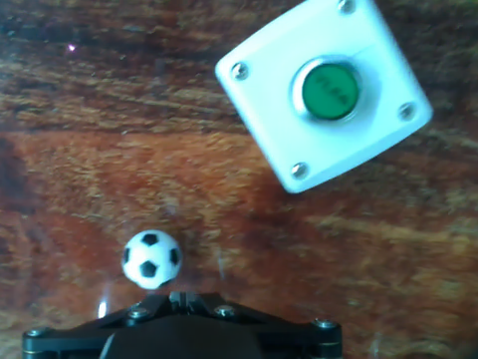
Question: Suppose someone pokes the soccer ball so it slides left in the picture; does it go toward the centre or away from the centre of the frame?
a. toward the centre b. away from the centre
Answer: b.

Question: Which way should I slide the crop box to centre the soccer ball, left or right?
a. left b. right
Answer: a.

